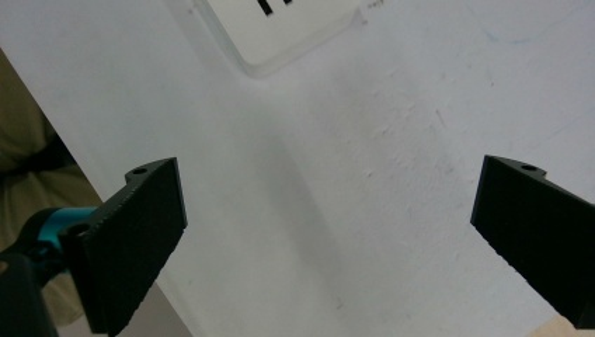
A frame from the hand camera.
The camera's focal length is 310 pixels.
Tell me how far it is between the point at 299,73 and the point at 549,118. (in cm) Answer: About 19.3 centimetres.
Tell me how far it is between the point at 441,107 and the point at 525,318. (in cm) Answer: Approximately 17.3 centimetres.
Depth estimate for the point at 299,73, please. (in cm) Answer: The depth is 21.7 centimetres.
Report the depth value at the point at 27,30. (in cm) Answer: That's 20.5 centimetres.
Find the distance between the point at 525,318 and the camera. (in cm) Answer: 23.0 centimetres or so.
how far away is the point at 549,118 from the camera in this shot
(in cm) Answer: Looks like 23.1 centimetres.
Distance, the point at 486,253 to the point at 27,30? (in cm) Answer: Estimated: 36.0 centimetres.
Distance of the point at 441,107 from the lens? (in cm) Answer: The depth is 22.5 centimetres.
